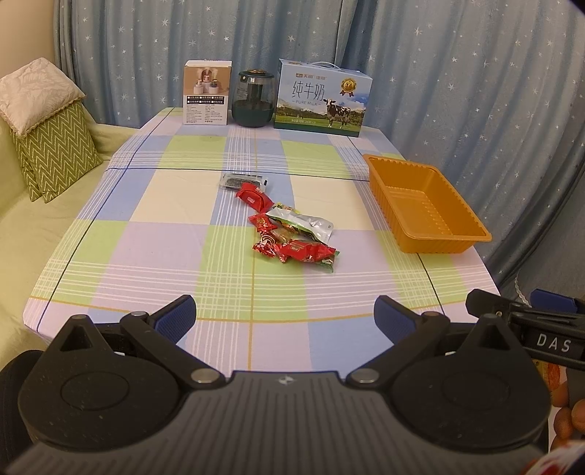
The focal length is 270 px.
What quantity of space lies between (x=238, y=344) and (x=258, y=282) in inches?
3.76

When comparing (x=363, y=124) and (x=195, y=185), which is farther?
(x=363, y=124)

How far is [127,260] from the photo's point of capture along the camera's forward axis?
14.03 inches

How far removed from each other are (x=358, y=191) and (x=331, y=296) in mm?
294

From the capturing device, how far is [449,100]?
0.812m

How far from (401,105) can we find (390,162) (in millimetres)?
480

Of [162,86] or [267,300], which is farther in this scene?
[162,86]

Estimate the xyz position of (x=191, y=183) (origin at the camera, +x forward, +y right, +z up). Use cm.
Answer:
(51.8, -18.7, 9.7)

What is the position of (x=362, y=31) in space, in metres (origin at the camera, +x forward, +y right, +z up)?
(0.764, 0.279, 0.725)

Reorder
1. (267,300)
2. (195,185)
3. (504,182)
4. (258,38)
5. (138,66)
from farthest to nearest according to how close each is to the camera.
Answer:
(138,66) > (504,182) > (258,38) > (195,185) > (267,300)

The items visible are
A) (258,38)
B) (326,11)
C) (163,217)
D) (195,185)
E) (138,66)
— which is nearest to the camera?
(163,217)

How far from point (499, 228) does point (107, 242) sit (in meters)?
1.447

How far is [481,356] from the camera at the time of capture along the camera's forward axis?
0.057 m

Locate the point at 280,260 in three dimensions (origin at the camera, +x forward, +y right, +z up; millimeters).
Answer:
(404, -8, -42)

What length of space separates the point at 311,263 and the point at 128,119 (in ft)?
4.270

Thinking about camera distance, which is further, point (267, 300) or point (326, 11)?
point (326, 11)

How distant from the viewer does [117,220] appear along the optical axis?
411mm

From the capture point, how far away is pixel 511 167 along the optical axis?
0.869 m

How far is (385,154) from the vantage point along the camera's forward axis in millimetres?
760

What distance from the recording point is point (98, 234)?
15.02 inches

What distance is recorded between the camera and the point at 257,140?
69.0 centimetres

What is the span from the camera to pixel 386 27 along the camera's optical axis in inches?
27.27

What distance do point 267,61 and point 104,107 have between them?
94.3cm
